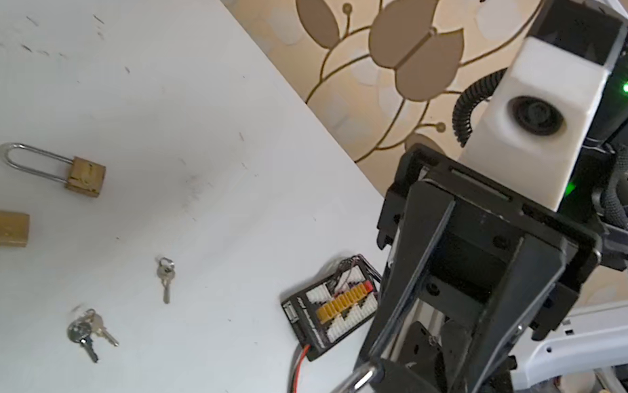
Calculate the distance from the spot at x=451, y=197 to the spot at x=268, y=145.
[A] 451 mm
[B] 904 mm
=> A
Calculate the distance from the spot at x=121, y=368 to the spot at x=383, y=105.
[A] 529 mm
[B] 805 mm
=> A
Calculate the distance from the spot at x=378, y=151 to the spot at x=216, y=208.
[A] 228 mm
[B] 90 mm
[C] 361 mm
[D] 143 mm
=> C
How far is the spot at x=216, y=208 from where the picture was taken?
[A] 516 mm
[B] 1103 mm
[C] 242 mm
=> A
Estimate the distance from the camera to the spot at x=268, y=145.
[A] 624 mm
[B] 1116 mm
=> A
